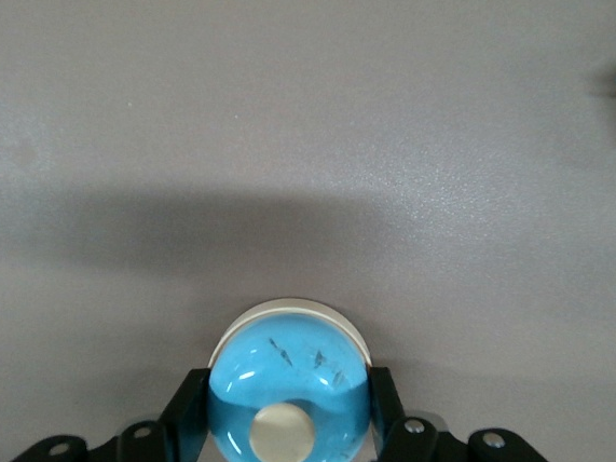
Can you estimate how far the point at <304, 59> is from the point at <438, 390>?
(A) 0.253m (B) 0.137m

B

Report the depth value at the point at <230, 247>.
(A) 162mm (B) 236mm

A

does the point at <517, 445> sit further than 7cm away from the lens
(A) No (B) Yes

B

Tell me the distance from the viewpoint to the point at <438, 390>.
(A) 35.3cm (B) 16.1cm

B

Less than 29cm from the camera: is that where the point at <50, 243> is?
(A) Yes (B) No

A

